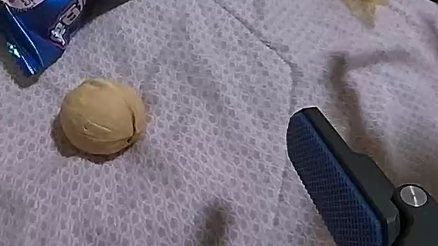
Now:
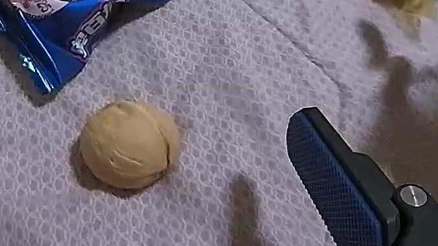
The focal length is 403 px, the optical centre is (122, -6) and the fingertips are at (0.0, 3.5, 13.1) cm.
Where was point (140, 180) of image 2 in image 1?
[111, 145]
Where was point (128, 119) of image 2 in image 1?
[99, 93]
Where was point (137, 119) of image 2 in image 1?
[107, 93]
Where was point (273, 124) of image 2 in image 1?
[229, 99]
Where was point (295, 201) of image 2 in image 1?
[250, 166]
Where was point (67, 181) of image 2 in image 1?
[49, 150]
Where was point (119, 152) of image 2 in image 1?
[92, 120]
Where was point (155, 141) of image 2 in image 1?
[124, 113]
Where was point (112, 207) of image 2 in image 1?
[87, 171]
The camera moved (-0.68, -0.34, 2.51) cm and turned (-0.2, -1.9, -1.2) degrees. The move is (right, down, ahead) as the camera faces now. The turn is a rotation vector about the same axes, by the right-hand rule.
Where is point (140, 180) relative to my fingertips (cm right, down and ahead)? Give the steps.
Same point in image 1: (111, 145)
Lens distortion: too large to triangulate
Depth by eye: about 12.0 cm
Right of the camera: about 0.6 cm
Down from the camera: about 6.0 cm
From the fingertips = (right, down, depth) - fingertips = (0.6, 6.0, 12.0) - (0.0, 3.5, 13.1) = (0.6, 2.5, -1.1) cm
Between the fingers? no
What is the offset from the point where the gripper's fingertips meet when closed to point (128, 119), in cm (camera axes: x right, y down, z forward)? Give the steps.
Same point in image 1: (99, 93)
Lens distortion: small
With the camera's turn undone = (99, 93) rotated by (0.2, 1.9, 1.2) degrees = (110, 91)
Disparity in y = 91 - 119 = -28 px
Pixels from centre = 91 - (-6) = 97 px
Depth = (focal length * move down - pixels from centre * move ahead) / disparity = (403 * (-0.34) - 97 * 2.51) / (-28) = (-137.02 - 243.47) / (-28) = -380.49 / (-28) = 13.6 cm
Right of the camera: about 0.2 cm
Down from the camera: about 4.4 cm
From the fingertips = (right, down, depth) - fingertips = (0.2, 4.4, 13.6) - (0.0, 3.5, 13.1) = (0.2, 0.9, 0.5) cm
Between the fingers? maybe
